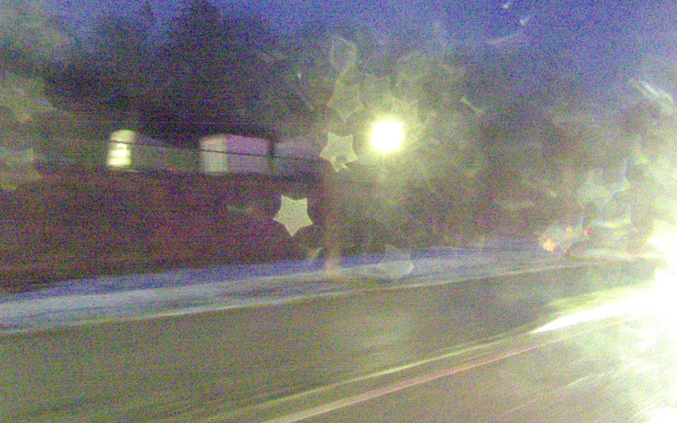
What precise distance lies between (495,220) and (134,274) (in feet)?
72.1

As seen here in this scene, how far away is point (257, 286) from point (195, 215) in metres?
9.72

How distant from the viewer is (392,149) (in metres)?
32.1

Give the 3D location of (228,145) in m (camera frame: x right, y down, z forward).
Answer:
(-5.65, -3.26, 25.44)

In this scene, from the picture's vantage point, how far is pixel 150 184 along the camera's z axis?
17.9 m

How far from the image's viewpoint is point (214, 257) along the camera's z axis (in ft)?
65.0

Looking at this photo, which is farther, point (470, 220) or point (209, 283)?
point (470, 220)

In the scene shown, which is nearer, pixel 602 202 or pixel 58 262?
pixel 58 262

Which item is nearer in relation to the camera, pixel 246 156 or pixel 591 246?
pixel 591 246

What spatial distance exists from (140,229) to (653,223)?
100ft

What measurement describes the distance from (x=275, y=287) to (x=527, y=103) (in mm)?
12421

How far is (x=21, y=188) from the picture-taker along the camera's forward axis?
14520mm

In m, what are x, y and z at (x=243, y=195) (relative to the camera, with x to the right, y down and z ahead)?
(-4.10, -0.65, 21.52)

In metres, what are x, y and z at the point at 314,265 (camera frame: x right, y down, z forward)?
(-0.79, 1.69, 16.25)

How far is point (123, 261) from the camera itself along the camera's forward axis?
657 inches

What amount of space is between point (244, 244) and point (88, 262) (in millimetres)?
6690

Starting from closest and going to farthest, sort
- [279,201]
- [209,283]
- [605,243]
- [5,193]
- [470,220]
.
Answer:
[209,283] < [5,193] < [279,201] < [605,243] < [470,220]

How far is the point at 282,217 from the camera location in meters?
23.3

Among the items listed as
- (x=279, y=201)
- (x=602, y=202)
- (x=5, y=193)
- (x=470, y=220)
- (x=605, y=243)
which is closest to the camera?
(x=5, y=193)

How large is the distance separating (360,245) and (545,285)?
60.7 feet

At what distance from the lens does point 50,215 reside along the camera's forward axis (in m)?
15.0

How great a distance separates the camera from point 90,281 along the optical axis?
12.4m

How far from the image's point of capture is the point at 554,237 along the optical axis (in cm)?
2835
